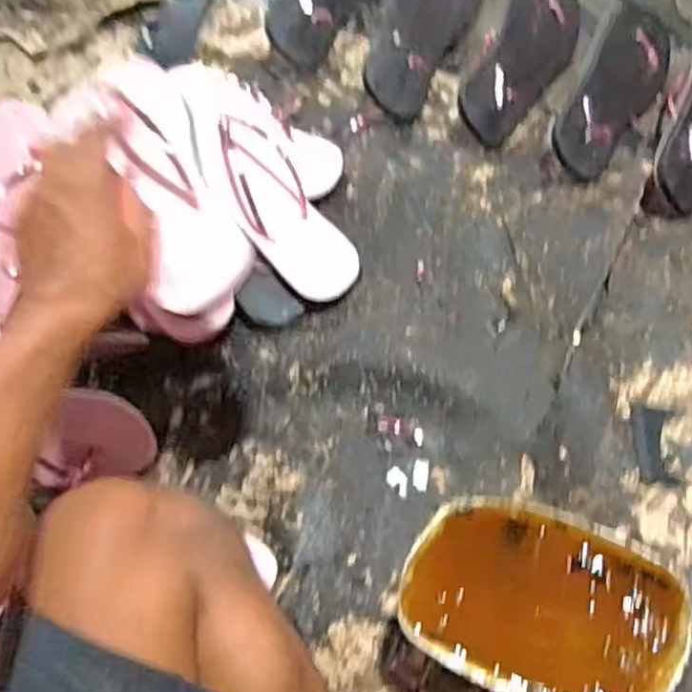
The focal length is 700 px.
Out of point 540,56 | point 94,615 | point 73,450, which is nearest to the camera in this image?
point 94,615

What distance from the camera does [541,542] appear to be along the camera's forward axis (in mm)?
494

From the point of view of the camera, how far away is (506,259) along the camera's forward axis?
68.2 cm

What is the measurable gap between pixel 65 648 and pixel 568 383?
43.3 centimetres

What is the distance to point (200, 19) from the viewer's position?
88.2 centimetres

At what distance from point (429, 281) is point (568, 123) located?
0.660 ft

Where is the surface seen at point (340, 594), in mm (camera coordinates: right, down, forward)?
(-4, 213, 588)

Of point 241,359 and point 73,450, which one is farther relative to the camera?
point 241,359

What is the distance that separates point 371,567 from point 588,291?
0.321m

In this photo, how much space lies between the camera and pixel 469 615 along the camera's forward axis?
1.585ft

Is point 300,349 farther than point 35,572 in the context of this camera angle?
Yes

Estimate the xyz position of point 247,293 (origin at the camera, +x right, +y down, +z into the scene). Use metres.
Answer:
(-0.086, -0.044, 0.681)

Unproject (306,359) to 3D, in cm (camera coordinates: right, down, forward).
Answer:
(-3.3, 1.6, 67.6)

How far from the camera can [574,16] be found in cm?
78.3

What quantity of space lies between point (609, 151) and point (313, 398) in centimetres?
38.3

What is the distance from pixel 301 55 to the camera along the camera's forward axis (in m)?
0.807

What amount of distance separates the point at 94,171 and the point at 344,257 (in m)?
0.275

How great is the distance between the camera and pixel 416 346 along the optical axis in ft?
2.183

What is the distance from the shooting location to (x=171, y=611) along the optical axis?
42.1 centimetres

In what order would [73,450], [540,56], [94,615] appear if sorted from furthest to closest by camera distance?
[540,56], [73,450], [94,615]

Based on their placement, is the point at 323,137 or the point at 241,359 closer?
the point at 241,359

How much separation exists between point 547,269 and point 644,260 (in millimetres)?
97

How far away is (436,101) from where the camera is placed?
0.786 meters
